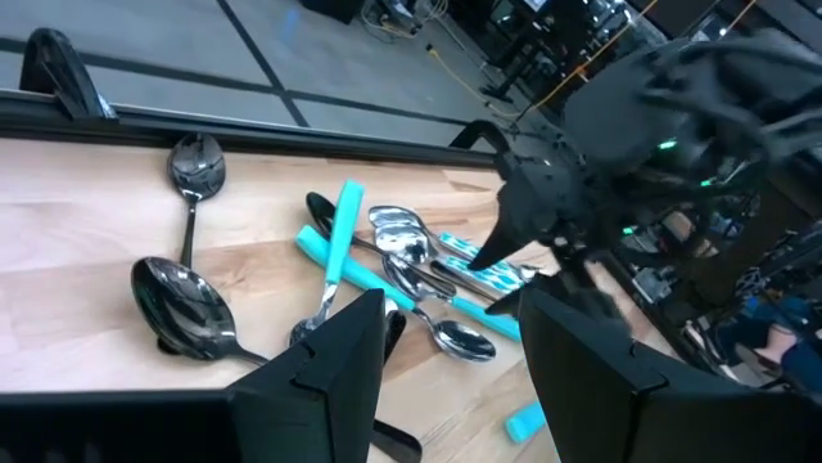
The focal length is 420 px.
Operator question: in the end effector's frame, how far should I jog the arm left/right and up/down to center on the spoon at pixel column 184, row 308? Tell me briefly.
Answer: Shift 13.2 centimetres left and 5.5 centimetres down.
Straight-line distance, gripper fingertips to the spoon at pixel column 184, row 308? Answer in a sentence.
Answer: Right now, the spoon at pixel column 184, row 308 is 17.1 centimetres from the gripper tips.
